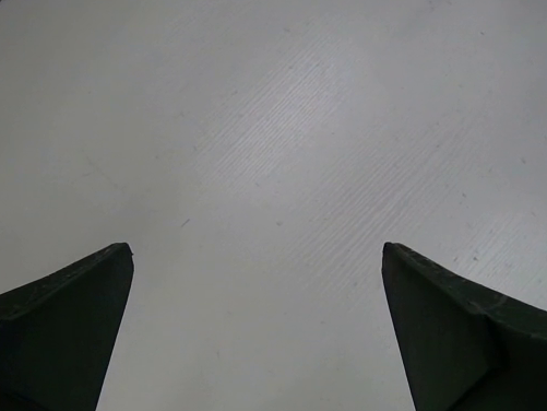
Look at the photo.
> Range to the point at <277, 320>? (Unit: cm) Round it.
Estimated at 37 centimeters.
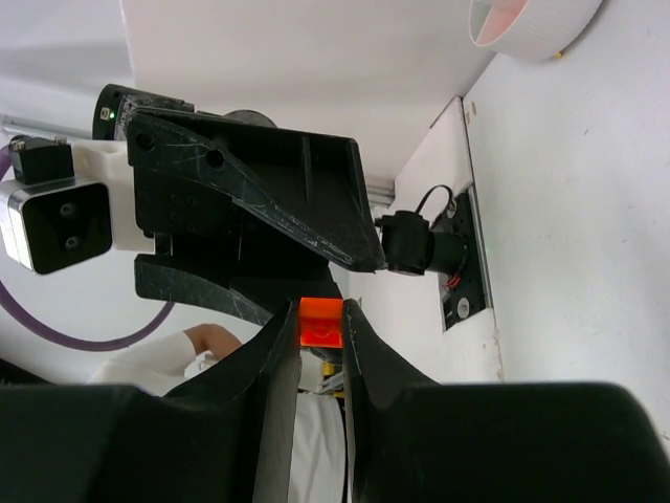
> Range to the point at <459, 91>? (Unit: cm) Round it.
Estimated at 72 centimeters.
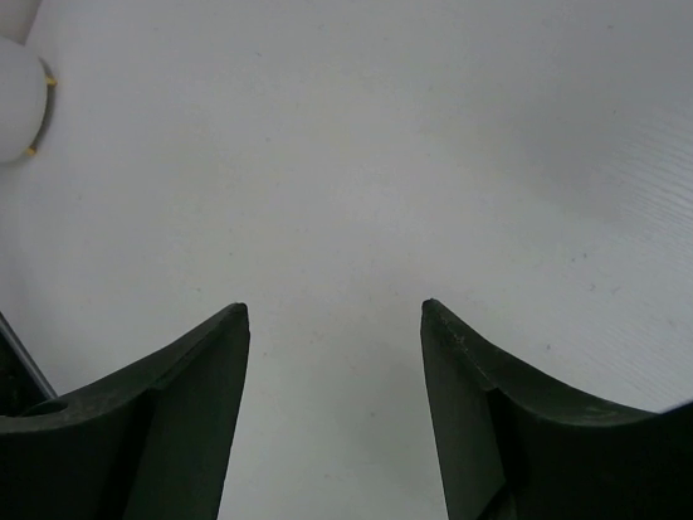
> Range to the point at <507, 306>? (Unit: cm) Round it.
Estimated at 31 centimeters.
